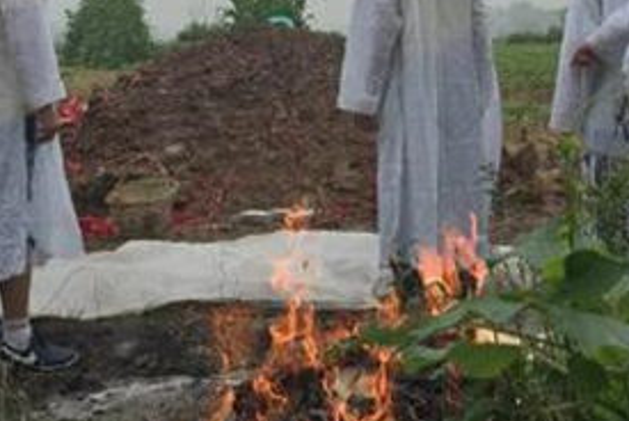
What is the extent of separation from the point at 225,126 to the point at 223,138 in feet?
1.10

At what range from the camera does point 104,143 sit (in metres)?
11.7

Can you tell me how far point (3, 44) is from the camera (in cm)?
597

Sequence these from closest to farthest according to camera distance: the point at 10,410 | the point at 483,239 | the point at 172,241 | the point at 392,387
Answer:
the point at 392,387 → the point at 10,410 → the point at 483,239 → the point at 172,241

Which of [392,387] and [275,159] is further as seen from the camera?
[275,159]

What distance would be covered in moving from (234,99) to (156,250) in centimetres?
507

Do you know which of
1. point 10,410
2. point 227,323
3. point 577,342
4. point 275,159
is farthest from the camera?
point 275,159

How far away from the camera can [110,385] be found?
18.2 feet

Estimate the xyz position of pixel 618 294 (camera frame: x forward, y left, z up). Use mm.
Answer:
(2058, -379, -104)

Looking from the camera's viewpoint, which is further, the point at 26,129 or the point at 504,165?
the point at 504,165

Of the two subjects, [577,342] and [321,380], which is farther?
[321,380]

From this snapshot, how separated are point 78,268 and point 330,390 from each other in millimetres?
3788

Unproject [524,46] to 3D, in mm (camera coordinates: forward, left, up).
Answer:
(28387, -3608, 2805)

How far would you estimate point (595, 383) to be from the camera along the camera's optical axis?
192cm

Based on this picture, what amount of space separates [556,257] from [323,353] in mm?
1262

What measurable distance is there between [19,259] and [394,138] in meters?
1.75

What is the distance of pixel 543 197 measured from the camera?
931 centimetres

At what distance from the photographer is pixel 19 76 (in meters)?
5.96

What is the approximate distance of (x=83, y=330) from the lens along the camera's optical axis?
6.30 m

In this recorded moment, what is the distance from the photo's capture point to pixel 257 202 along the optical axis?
31.7ft

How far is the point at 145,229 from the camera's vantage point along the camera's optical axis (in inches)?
345

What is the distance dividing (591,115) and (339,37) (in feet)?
22.8

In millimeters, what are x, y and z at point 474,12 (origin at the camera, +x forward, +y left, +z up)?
(7043, -680, 841)
